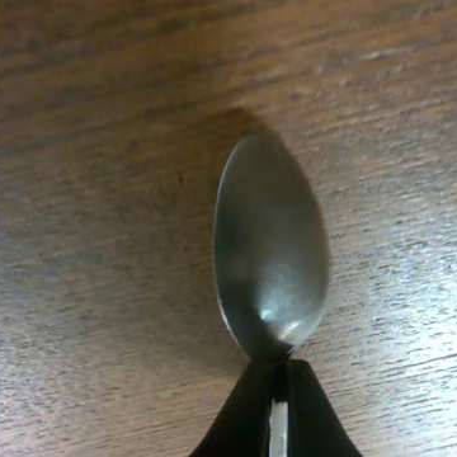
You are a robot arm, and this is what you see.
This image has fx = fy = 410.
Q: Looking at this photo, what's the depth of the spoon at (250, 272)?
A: From the lens, the spoon at (250, 272) is about 0.09 m away.
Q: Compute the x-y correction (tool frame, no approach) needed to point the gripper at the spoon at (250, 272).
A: To center the spoon at (250, 272) on the tool axis, the gripper moves 0.00 m to the left and 0.03 m up.
